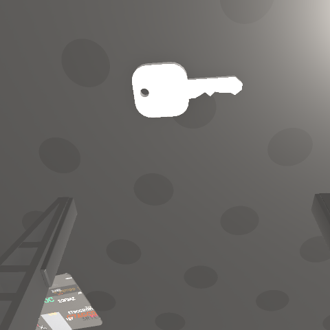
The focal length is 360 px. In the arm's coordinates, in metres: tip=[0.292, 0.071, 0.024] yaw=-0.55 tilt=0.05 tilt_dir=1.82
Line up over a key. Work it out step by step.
Key: at (174, 88)
Going straight down, the gripper lands at: (193, 109)
Offset right in the picture ≈ -0.008 m
Offset up in the picture ≈ 0.011 m
Picture right, in the arm's axes = (cos(yaw), sin(yaw)) = (cos(-0.55), sin(-0.55)) = (0.853, -0.523)
Picture up, in the arm's axes = (-sin(yaw), cos(yaw)) = (0.523, 0.853)
Move = offset right * picture right + offset up * picture up = -0.008 * (0.853, -0.523) + 0.011 * (0.523, 0.853) = (-0.001, 0.014) m
Target = tip + move = (0.292, 0.071) + (-0.001, 0.014) = (0.291, 0.085) m
Length of the move = sqrt((-0.001)^2 + 0.014^2) = 0.014 m
Already lined up (within 0.02 m)? 0.014 < 0.02, so yes
